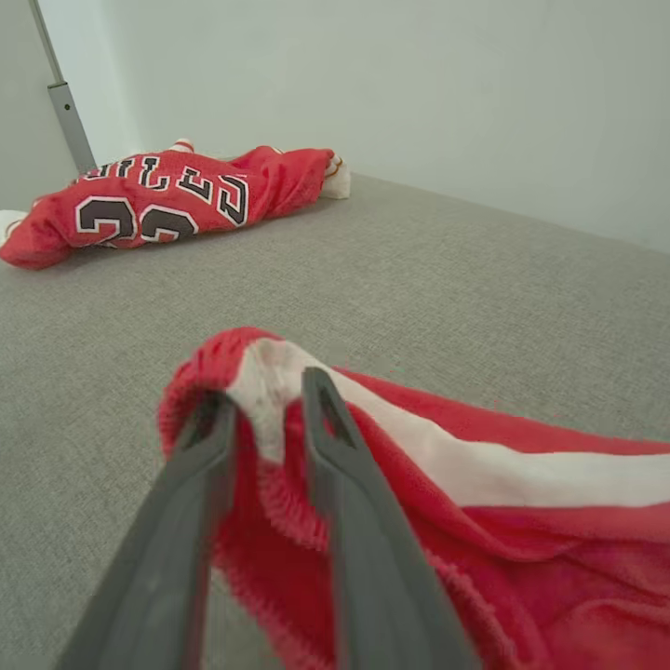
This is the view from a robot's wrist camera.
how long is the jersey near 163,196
22.6 centimetres
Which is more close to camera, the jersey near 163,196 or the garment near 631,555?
The garment
